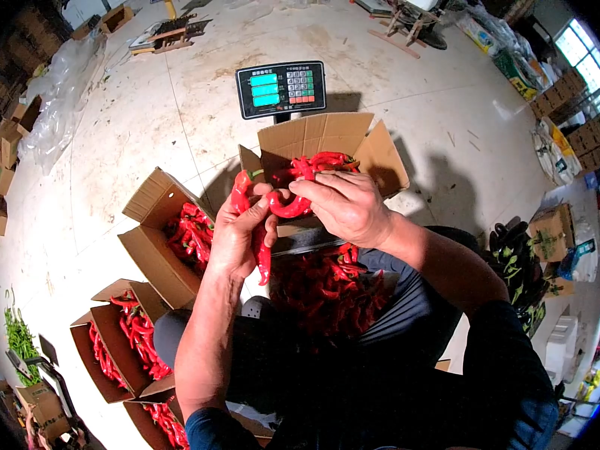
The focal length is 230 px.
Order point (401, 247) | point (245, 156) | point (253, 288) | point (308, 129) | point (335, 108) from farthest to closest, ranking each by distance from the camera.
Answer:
point (335, 108), point (253, 288), point (308, 129), point (245, 156), point (401, 247)

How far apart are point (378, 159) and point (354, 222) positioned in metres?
0.37

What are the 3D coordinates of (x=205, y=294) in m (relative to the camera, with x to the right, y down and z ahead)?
(-0.130, 0.096, 0.288)

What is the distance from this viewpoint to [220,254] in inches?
11.03

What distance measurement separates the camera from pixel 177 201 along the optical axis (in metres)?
0.68

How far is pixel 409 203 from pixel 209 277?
0.80m

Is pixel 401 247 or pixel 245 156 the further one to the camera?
pixel 245 156

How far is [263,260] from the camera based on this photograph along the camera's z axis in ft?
1.08

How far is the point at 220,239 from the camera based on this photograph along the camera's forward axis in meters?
0.28

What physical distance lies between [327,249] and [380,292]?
0.27m

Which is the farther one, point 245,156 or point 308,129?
point 308,129

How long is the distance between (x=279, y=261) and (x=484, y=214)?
982 mm

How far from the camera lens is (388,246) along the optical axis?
0.29m

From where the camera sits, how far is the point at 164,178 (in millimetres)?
554

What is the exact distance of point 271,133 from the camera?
0.47m

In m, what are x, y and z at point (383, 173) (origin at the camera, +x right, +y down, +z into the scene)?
(0.227, -0.142, 0.588)

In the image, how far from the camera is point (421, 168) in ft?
2.83

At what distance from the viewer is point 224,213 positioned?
0.30 meters

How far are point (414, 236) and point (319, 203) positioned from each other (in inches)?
5.70

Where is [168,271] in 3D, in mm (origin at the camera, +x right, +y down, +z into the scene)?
(-343, 122, 525)

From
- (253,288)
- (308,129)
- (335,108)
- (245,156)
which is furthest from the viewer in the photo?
(335,108)

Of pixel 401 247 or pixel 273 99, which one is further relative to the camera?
pixel 273 99

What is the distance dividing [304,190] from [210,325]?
0.732 feet
